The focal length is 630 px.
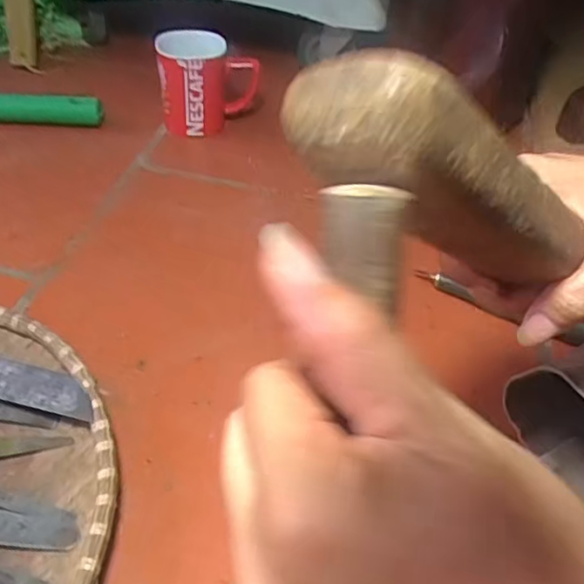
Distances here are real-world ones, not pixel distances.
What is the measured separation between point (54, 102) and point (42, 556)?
20.12 inches

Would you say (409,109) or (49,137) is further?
(49,137)

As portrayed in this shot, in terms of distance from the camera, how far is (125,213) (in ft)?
1.995

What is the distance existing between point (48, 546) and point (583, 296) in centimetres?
30.5

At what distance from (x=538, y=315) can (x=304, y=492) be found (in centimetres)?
17.2

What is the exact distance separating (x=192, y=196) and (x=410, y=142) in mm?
490

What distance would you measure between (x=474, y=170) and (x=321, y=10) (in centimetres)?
65.5

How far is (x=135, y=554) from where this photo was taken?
14.14 inches

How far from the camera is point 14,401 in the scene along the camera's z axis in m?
0.407

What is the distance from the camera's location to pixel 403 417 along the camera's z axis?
0.136 metres

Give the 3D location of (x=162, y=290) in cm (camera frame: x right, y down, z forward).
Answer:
(-10.8, -0.1, 52.4)

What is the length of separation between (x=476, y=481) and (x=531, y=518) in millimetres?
13

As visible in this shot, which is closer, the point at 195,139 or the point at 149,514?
the point at 149,514

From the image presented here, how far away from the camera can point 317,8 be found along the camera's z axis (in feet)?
2.440

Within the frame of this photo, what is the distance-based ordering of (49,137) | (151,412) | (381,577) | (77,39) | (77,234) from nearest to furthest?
(381,577) → (151,412) → (77,234) → (49,137) → (77,39)

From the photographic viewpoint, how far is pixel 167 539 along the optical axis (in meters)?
0.367

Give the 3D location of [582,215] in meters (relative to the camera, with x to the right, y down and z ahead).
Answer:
(0.119, -0.031, 0.255)

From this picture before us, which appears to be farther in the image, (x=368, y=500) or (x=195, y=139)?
(x=195, y=139)

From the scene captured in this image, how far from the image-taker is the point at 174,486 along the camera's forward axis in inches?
15.39

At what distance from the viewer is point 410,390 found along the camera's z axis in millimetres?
138

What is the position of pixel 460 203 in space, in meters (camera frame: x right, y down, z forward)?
(0.046, -0.024, 0.172)

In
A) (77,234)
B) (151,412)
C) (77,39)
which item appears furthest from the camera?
(77,39)

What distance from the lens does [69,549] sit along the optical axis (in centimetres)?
35.0
